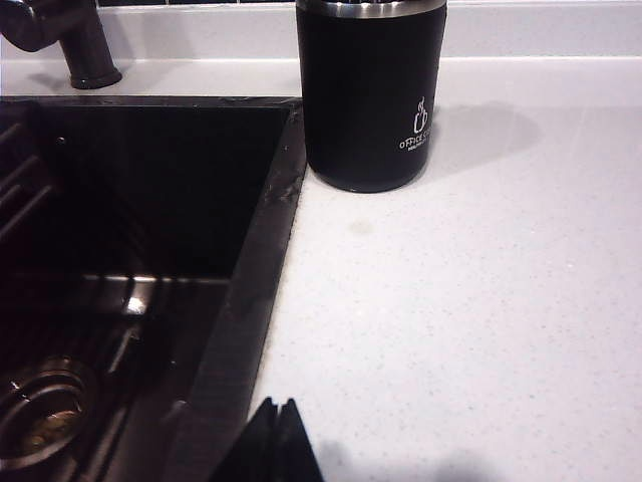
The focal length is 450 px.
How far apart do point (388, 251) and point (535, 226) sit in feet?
0.285

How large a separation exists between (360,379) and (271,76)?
362 millimetres

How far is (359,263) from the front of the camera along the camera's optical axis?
242 mm

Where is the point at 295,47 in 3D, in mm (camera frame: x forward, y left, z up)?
(492, 34, 206)

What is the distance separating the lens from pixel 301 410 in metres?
0.177

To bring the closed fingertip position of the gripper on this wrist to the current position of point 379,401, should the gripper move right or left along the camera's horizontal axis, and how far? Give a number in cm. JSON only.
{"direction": "right", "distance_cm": 3.0}

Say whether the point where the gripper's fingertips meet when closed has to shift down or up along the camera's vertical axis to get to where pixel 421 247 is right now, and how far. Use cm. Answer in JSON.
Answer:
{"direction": "up", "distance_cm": 3.3}

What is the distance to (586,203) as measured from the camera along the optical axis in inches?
10.82

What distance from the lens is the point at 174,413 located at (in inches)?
15.66

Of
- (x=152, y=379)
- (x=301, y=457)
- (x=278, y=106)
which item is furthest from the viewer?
(x=152, y=379)

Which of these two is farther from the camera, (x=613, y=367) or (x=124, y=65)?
(x=124, y=65)

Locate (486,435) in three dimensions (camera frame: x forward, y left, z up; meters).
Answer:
(0.167, -0.058, -0.071)

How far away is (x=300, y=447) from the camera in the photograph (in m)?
0.081

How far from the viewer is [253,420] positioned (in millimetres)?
88

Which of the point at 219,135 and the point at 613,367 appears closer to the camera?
the point at 613,367

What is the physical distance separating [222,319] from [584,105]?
350 millimetres

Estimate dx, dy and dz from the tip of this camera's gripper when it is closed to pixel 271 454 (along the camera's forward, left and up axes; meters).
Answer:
(-0.012, 0.001, -0.002)

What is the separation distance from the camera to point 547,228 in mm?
258

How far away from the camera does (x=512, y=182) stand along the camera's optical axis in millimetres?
297

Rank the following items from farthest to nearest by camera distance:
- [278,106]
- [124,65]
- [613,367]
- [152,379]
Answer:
[124,65]
[152,379]
[278,106]
[613,367]

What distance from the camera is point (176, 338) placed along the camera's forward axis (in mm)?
460

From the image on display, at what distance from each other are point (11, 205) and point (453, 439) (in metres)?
0.417

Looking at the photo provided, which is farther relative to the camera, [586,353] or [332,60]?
[332,60]

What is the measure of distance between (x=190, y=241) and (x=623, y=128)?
1.334 ft

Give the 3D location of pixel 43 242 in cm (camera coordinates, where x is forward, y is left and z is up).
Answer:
(47.7, 29.5, -0.3)

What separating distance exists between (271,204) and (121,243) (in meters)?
0.288

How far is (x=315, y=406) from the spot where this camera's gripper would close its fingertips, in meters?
0.087
